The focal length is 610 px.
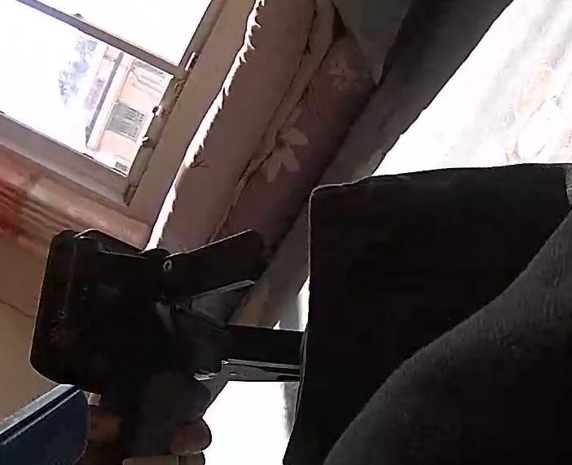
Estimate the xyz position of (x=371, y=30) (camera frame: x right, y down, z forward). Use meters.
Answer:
(0.124, -0.293, 0.842)

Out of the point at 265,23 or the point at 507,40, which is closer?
the point at 507,40

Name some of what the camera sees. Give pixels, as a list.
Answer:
- bright window [79, 20]

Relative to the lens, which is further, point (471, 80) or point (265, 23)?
point (265, 23)

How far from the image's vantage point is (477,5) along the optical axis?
2.079 feet

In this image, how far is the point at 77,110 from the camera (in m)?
2.89

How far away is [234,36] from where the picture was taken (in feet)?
8.31

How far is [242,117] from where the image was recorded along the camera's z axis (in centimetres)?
107.4

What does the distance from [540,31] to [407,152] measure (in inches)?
8.96

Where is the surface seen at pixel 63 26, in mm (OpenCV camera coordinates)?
(-1069, -999, 2683)

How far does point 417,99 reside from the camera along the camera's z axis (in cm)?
70.2

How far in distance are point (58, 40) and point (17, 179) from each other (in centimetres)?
70.5

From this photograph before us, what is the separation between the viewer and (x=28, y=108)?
291.0cm

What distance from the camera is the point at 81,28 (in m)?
2.65

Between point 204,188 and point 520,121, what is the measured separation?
77.9 centimetres

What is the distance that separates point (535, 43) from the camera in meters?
0.46

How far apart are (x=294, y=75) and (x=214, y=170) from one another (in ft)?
0.76
